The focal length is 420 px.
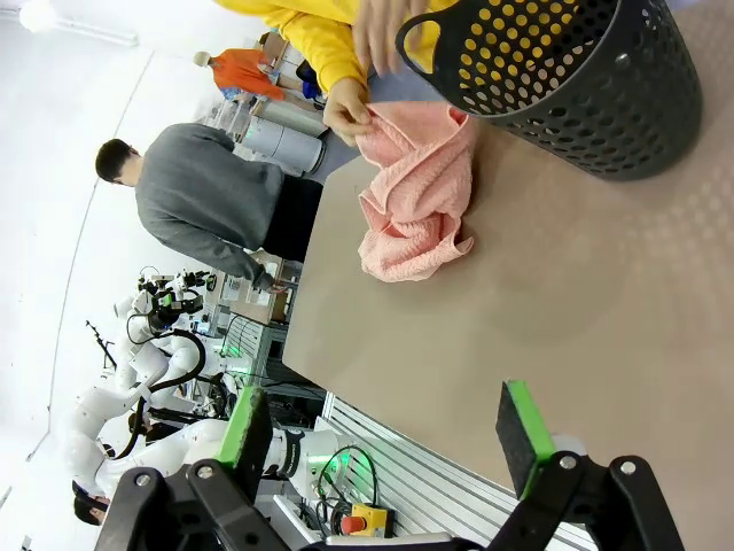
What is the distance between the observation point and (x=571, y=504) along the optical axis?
0.09m

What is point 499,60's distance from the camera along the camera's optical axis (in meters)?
0.42

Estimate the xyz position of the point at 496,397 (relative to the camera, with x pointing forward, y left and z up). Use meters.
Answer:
(0.486, -0.158, -0.143)

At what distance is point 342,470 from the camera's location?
3.303 feet

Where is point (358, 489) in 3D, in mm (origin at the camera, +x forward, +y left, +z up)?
(935, 25, -509)

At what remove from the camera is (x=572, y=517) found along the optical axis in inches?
3.57

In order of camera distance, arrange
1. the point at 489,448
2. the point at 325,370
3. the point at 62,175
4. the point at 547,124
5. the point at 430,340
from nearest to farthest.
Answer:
the point at 547,124 → the point at 489,448 → the point at 430,340 → the point at 325,370 → the point at 62,175

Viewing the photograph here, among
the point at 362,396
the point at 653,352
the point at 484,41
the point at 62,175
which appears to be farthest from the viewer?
the point at 62,175

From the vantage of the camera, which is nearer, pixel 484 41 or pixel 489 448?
pixel 484 41

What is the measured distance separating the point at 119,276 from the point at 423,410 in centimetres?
391.4

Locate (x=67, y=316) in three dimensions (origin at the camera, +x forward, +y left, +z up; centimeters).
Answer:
(333.5, 297.8, -33.6)

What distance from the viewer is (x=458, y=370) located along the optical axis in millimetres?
558

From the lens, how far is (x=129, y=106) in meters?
3.50

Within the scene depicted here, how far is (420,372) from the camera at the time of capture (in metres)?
0.63

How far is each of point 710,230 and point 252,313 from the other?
6.944 ft

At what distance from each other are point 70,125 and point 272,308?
332.0 cm

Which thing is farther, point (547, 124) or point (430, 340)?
point (430, 340)

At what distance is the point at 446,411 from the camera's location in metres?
0.56

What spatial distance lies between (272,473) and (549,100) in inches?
41.55

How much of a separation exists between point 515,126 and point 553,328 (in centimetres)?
23.6

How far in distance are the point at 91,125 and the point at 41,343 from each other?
2.25 m

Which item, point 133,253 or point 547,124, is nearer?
point 547,124

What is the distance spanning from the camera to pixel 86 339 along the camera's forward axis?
343.6cm
